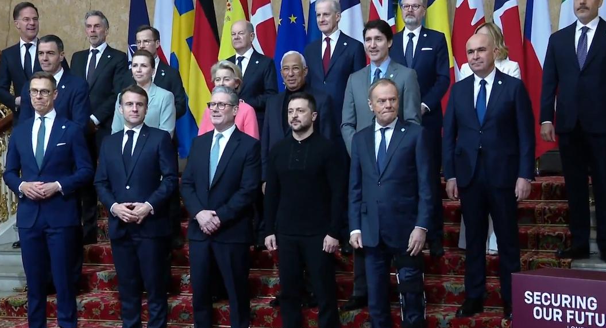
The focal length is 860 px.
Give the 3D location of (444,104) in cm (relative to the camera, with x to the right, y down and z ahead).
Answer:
(108, -45, 651)

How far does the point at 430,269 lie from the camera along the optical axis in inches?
197

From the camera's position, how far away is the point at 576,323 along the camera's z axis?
2.39 m

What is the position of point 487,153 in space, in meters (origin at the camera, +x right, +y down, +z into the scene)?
(0.93, -0.05, 4.31)

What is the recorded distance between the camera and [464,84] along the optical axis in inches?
176

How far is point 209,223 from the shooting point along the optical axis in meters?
4.36

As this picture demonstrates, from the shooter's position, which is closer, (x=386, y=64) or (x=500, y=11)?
(x=386, y=64)

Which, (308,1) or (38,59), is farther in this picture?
(308,1)

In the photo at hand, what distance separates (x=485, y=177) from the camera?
433 centimetres

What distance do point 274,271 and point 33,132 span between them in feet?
5.38

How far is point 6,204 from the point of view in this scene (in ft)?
20.1

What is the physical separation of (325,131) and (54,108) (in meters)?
1.65

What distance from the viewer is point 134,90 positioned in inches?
180

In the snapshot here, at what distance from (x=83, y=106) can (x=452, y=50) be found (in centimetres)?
289

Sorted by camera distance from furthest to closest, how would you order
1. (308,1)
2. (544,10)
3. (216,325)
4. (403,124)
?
(308,1)
(544,10)
(216,325)
(403,124)

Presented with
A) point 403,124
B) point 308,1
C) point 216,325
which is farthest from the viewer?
point 308,1

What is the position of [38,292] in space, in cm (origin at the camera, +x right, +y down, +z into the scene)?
(-144, 70, 468)

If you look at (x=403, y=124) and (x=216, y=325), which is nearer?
(x=403, y=124)

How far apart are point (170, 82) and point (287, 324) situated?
1951mm

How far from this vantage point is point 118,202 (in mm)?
4573

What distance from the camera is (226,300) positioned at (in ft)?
16.3

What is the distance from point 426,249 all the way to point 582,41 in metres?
1.50

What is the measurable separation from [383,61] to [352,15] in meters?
2.28
